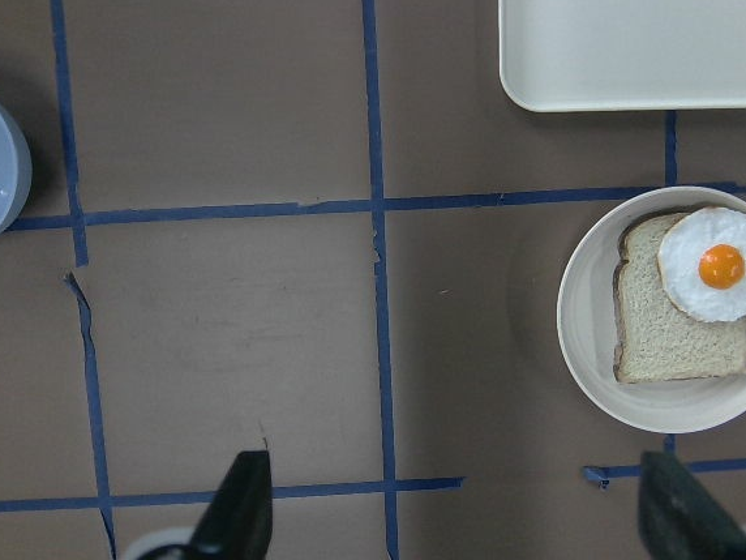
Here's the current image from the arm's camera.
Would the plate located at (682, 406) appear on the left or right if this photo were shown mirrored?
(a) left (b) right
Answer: a
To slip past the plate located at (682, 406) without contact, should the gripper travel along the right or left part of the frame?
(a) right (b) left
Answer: b
